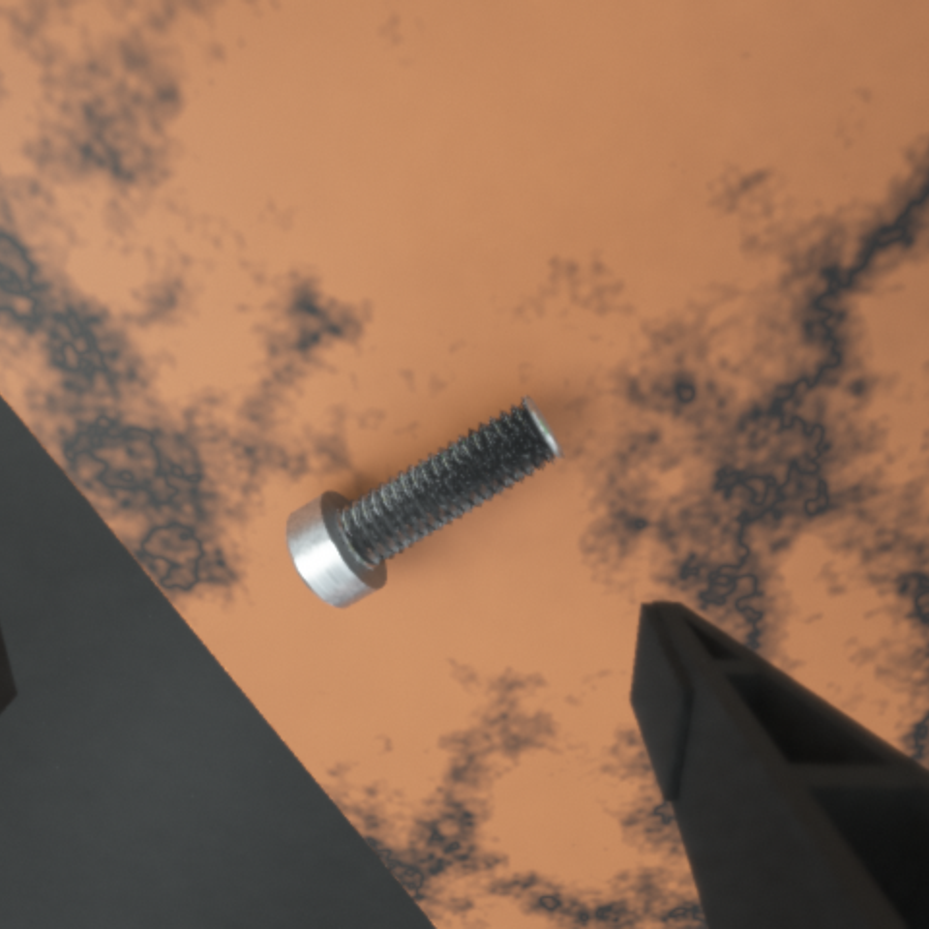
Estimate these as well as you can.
**Which way and how far, on each of its three axes, should the hand travel to reach the spot at [800, 393]?
A: left by 11.6cm; up by 1.3cm; forward by 10.2cm B: right by 11.6cm; up by 1.3cm; forward by 10.2cm**
B

**Does the spot at [68, 440] appear on the left or right relative to the tool tip?
A: left B: right**
A

**How far to the side of the end effector does the bolt lie?**
right by 1.0cm

**tcp to the bolt along the approach axis, how far
A: 11.3cm B: 7.8cm**
B

